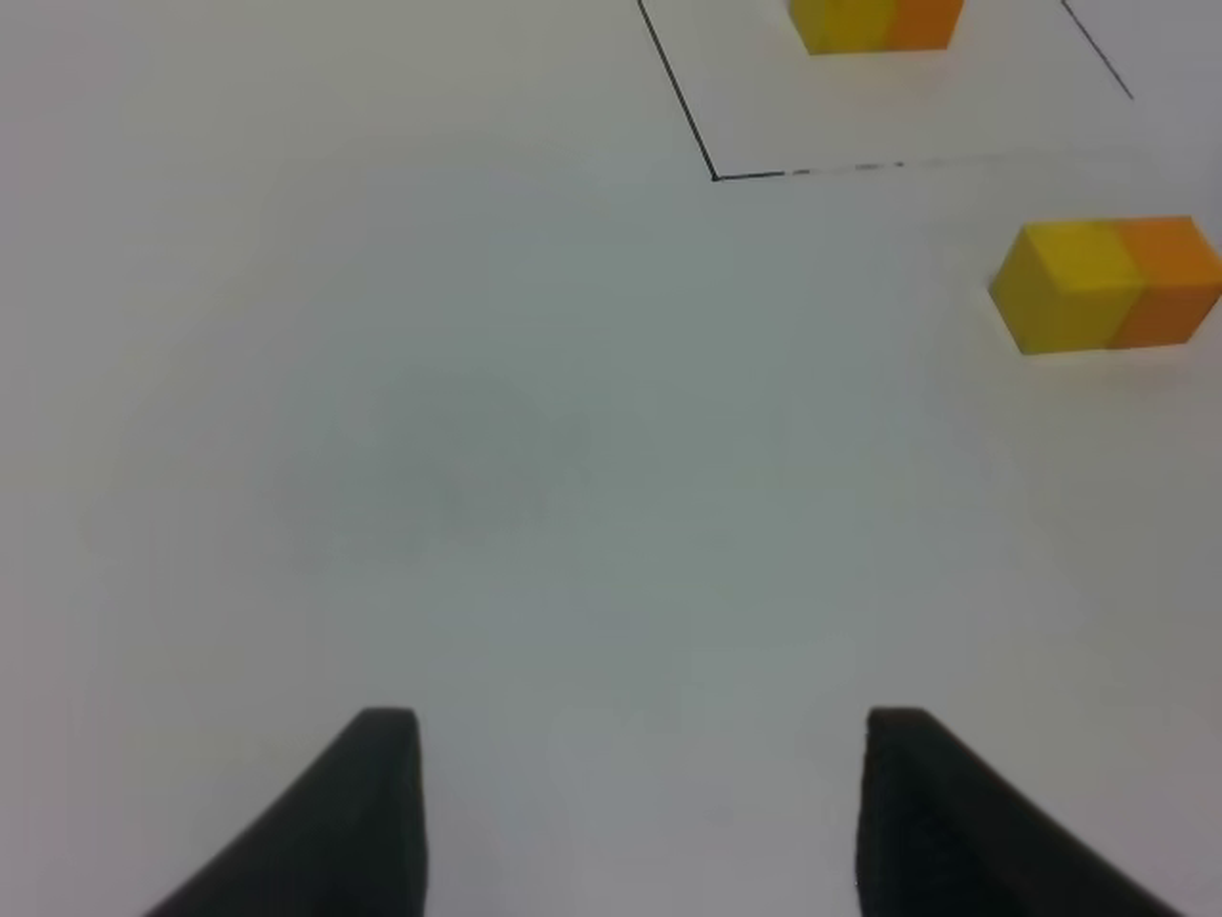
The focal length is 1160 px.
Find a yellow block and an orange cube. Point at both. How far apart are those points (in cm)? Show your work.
Yellow block: at (1066, 287), depth: about 45.9 cm
Orange cube: at (1173, 256), depth: about 46.7 cm
Gap in the image plane: about 4.7 cm
Depth gap = 46.7 - 45.9 = 0.8 cm
Distance = sqrt(gap in the image plane^2 + depth gap^2) = sqrt(4.7^2 + 0.8^2) = 4.8 cm
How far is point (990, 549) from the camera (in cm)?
42.5
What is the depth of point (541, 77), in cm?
57.9
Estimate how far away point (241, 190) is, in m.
0.52
